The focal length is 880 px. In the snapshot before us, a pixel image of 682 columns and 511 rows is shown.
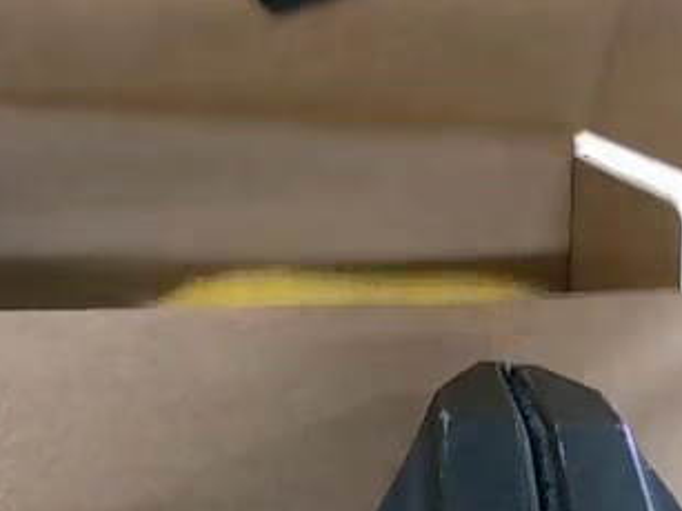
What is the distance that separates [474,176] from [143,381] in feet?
0.398

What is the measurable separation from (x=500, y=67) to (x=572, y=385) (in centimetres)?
12.7

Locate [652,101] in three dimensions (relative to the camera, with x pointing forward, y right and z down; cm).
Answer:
(20.0, 7.2, -3.6)

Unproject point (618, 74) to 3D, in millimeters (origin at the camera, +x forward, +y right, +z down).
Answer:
(200, 64, -42)

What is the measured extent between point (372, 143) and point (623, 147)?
0.065 metres

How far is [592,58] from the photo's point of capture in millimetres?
199

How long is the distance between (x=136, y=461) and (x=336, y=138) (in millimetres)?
118

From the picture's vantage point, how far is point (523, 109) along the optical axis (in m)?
0.207

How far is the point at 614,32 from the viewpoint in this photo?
0.196m

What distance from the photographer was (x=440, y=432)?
7.3 cm

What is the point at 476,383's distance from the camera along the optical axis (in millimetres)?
82

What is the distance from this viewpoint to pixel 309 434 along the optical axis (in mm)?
103

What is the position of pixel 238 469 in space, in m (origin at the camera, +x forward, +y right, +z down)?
(0.098, -0.011, 0.024)

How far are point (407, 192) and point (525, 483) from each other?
0.475 feet

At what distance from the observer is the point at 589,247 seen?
0.719 ft

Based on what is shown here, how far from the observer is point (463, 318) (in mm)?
124

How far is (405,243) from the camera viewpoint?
8.26 inches
